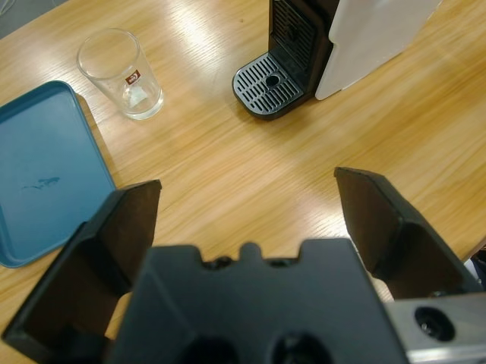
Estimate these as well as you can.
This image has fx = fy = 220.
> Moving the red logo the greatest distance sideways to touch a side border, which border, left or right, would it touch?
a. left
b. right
b
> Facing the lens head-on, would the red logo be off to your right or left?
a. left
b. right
b
